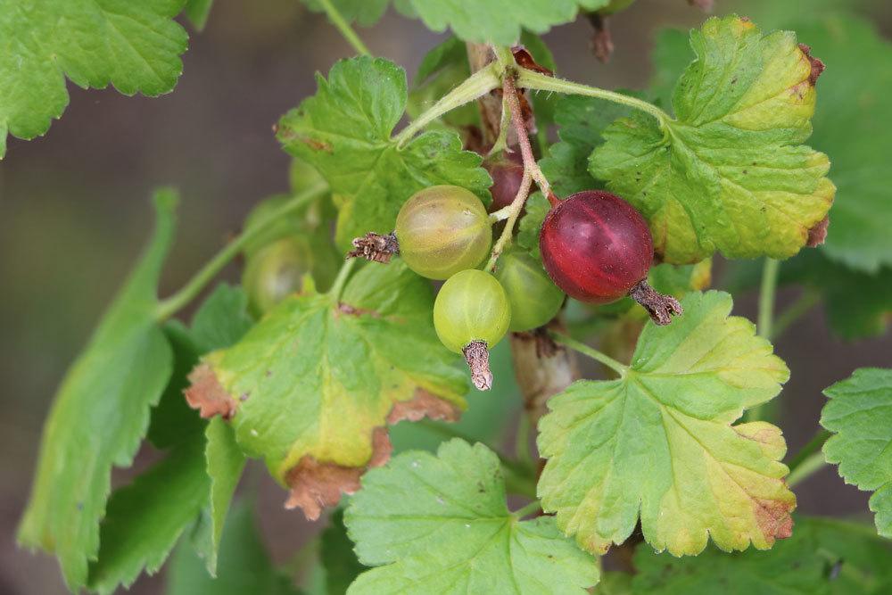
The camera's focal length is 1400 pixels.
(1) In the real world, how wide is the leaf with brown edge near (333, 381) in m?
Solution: 0.029
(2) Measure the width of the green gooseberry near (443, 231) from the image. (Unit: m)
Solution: 0.011
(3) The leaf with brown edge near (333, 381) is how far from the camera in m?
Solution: 0.177
